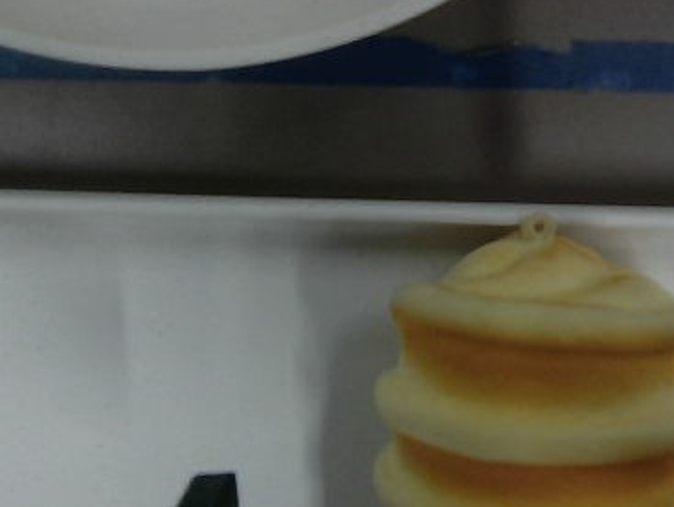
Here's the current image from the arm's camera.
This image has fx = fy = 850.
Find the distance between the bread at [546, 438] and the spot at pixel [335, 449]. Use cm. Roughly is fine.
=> 6 cm
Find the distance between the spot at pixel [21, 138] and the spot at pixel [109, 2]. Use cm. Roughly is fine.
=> 4 cm
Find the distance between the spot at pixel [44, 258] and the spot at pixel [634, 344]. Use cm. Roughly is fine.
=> 12 cm
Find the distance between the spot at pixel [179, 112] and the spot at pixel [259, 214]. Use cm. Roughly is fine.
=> 3 cm
